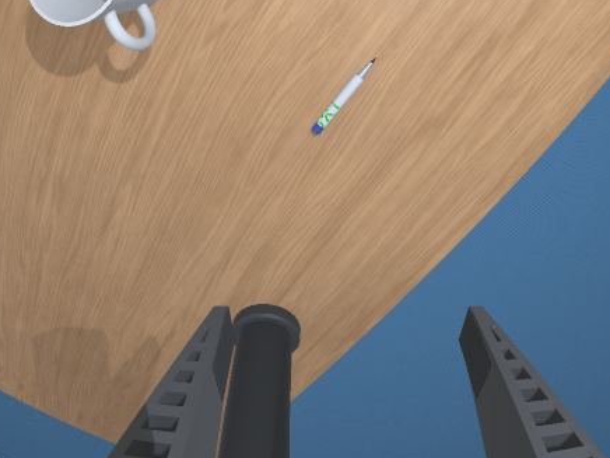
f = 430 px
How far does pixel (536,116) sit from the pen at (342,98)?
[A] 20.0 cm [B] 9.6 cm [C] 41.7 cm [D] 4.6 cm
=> [A]
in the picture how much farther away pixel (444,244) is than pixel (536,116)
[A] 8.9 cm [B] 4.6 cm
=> [A]
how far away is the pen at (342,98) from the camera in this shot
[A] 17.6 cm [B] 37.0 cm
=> [B]
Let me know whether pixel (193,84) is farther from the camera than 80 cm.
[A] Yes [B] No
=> [B]
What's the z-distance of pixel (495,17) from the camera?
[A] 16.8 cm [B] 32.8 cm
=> [B]
